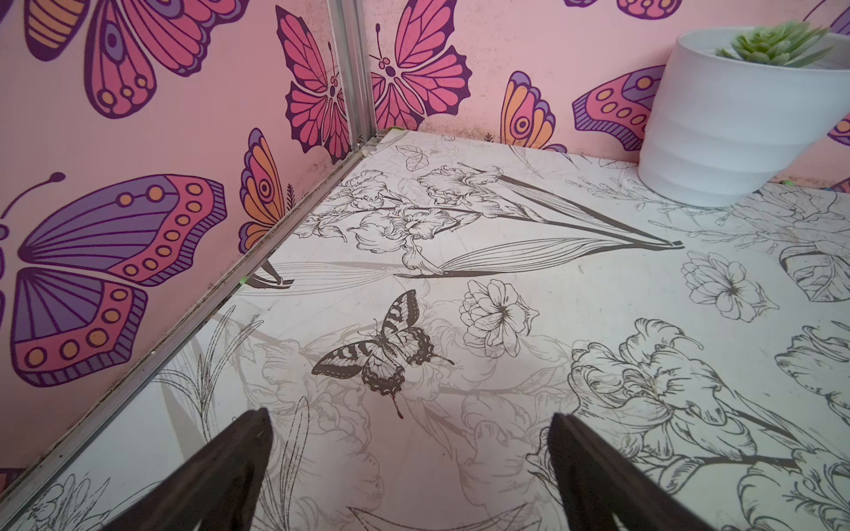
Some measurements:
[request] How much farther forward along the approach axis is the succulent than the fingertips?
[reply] Around 8.8 inches.
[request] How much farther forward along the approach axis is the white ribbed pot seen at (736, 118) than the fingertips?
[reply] Around 7.4 inches.
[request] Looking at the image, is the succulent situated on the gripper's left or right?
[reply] Right.
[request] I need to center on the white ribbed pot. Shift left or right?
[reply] Right.
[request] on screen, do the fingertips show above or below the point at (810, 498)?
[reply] Above.
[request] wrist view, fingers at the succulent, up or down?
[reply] Up.
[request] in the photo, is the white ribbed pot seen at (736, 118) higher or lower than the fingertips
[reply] Higher.
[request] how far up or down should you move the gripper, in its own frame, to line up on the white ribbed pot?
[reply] 3.0 inches up.
